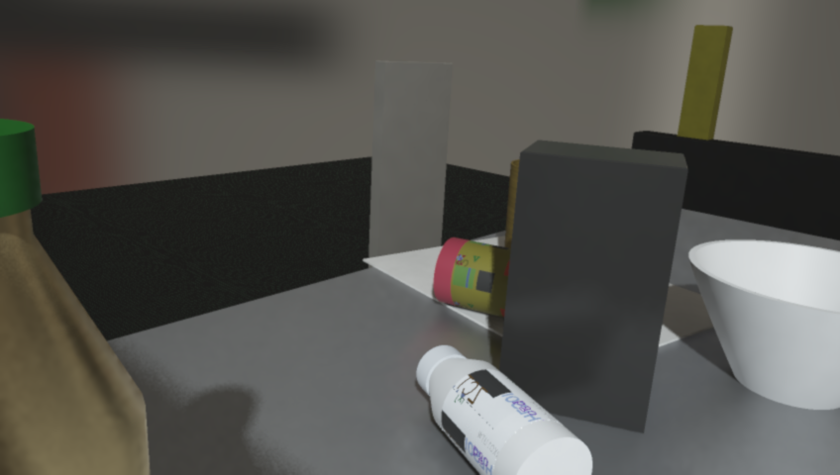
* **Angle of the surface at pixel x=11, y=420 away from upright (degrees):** 24
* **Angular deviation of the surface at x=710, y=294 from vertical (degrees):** 26
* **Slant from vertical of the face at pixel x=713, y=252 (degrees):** 23
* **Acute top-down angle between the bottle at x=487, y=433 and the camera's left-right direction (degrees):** 65
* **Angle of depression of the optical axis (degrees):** 16
